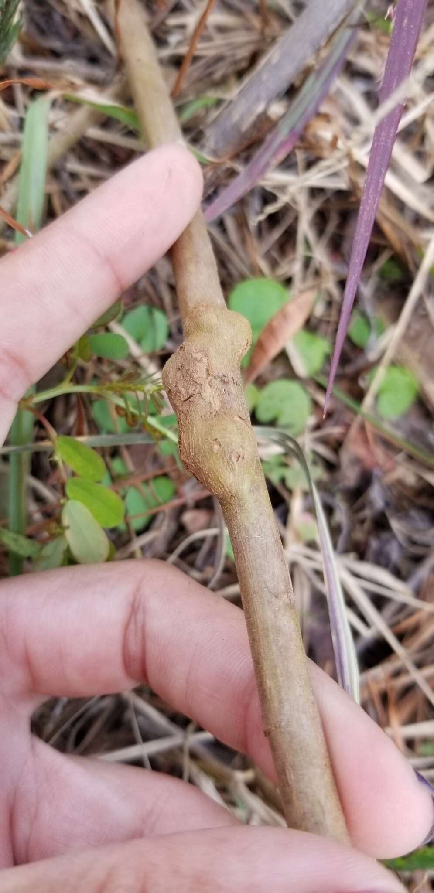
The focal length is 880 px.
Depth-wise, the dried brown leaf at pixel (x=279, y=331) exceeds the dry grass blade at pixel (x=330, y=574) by 2.6 cm.
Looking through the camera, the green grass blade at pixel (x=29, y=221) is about 17.1 cm away.
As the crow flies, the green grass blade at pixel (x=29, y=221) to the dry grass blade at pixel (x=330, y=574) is 9.0 cm.
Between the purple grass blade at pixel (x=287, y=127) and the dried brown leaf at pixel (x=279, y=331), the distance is 4.3 cm.
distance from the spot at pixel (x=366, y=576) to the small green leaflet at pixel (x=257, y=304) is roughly 6.6 cm
